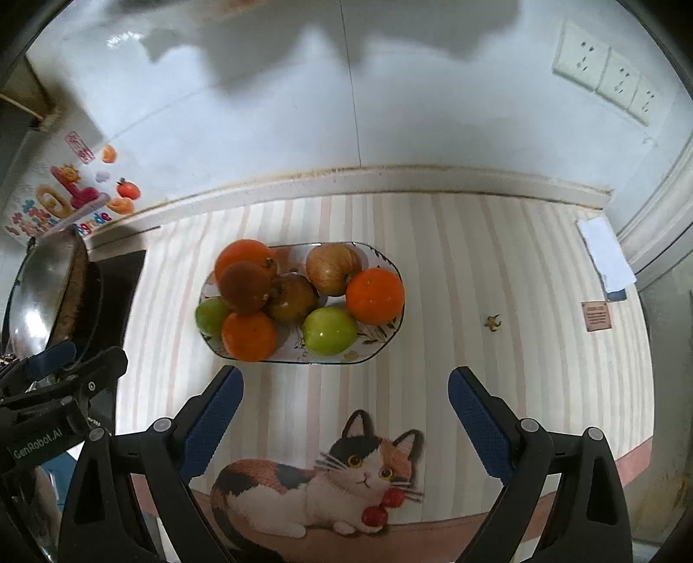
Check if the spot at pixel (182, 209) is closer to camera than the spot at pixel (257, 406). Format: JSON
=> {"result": false}
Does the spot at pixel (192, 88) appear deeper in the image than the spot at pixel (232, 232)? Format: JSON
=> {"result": false}
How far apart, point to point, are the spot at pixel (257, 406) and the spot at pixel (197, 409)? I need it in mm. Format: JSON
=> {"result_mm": 257}
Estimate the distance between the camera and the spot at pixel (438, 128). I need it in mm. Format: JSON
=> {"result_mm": 304}
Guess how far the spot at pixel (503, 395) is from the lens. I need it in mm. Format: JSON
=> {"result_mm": 274}
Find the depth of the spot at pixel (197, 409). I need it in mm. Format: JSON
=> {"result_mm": 77}
